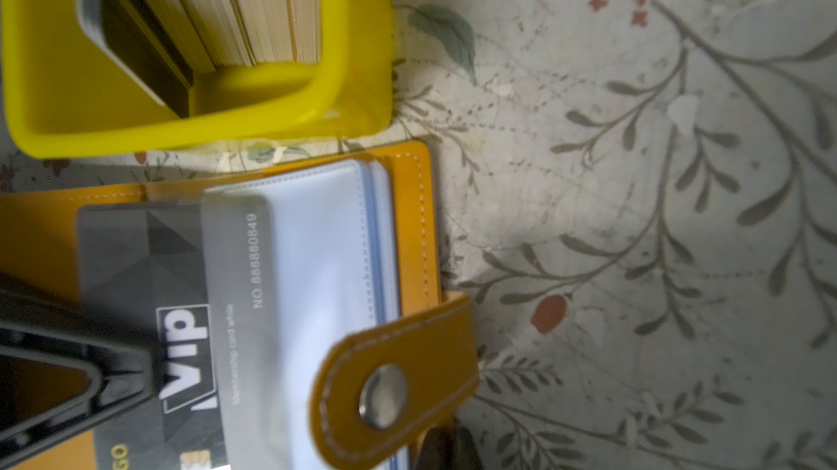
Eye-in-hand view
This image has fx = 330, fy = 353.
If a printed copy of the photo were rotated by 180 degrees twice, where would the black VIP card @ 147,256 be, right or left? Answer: left
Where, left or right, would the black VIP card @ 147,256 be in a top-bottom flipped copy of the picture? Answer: left
